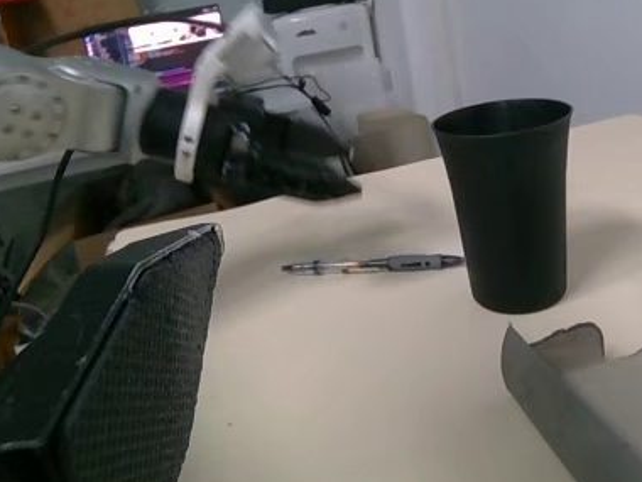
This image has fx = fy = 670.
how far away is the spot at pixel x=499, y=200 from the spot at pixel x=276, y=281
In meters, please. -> I get 0.190 meters.
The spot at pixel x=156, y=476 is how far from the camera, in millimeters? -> Roughly 77 millimeters from the viewpoint.
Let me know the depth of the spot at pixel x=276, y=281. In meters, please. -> It's roughly 0.498 meters from the lens.
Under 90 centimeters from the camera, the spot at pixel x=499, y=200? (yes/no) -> Yes.
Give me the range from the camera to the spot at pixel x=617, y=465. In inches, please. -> Close to 9.5 inches.
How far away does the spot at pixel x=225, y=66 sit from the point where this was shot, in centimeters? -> Close to 44.0 centimeters.
